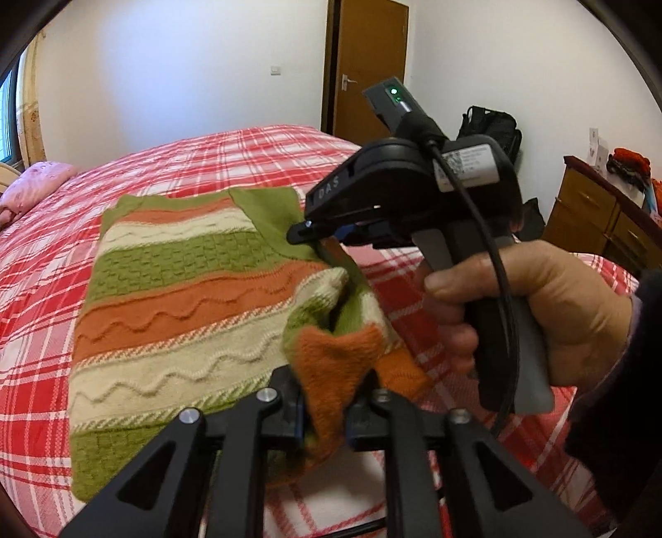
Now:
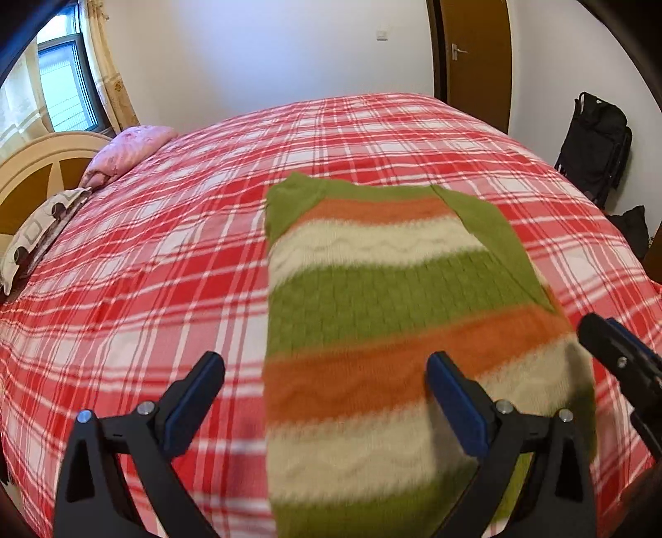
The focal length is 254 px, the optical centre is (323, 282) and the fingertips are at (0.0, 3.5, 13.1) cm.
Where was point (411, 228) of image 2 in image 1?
[194, 222]
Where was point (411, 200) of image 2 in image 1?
[209, 205]
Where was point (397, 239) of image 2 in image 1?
[177, 228]
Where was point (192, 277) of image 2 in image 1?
[59, 292]
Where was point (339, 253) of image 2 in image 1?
[124, 242]
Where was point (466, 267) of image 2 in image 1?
[227, 240]
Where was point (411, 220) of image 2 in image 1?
[199, 215]
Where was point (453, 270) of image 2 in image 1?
[214, 242]
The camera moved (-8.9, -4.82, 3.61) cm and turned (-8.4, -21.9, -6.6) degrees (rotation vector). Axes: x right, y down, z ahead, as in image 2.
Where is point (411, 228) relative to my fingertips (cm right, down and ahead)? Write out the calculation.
In image 1: (194, 222)
Lens distortion: too large to triangulate
Estimated depth ~ 18.0 cm
Right of the camera ~ 6.6 cm
Down from the camera ~ -4.1 cm
Offset = (right, down, depth) - fingertips = (6.6, -4.1, 18.0) - (0.0, 3.5, 13.1) = (6.6, -7.6, 4.9) cm
If I closed now, would that point be between the fingertips? no
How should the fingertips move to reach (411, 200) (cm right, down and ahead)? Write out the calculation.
In image 1: (209, 205)
Lens distortion: too large to triangulate
Estimated depth ~ 20.6 cm
Right of the camera ~ 7.8 cm
Down from the camera ~ -7.3 cm
Offset = (right, down, depth) - fingertips = (7.8, -7.3, 20.6) - (0.0, 3.5, 13.1) = (7.8, -10.8, 7.5) cm
If I closed now, would that point be between the fingertips? no
